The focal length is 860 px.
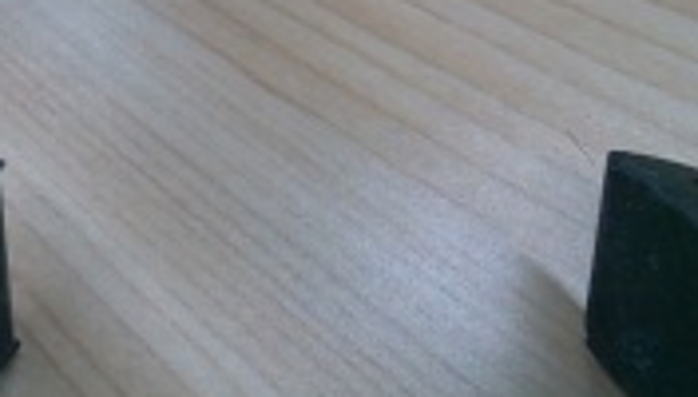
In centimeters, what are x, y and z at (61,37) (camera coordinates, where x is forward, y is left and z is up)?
(12.0, 4.2, 2.3)

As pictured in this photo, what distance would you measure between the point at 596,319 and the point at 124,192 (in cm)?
5.9

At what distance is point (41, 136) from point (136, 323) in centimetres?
3.0

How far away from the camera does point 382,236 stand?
0.112 meters

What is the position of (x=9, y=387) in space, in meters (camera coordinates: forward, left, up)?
(0.097, 0.040, -0.022)

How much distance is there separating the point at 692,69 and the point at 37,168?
9.4 cm

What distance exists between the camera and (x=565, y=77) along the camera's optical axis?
12.7 centimetres

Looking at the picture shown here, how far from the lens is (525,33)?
0.130 meters

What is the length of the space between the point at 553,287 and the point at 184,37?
0.198ft

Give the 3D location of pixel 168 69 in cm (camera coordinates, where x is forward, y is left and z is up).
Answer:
(12.0, 2.6, 1.8)

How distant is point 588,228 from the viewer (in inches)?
4.59

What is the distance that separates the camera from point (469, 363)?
0.349 ft

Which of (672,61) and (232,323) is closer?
(232,323)

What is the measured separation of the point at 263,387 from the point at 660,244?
0.046 metres

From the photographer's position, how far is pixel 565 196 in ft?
0.388

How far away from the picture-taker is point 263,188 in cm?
11.3

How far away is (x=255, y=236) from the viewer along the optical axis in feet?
0.360

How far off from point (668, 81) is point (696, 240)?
0.057 metres

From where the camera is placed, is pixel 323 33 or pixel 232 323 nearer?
pixel 232 323

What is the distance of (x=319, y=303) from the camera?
107 mm
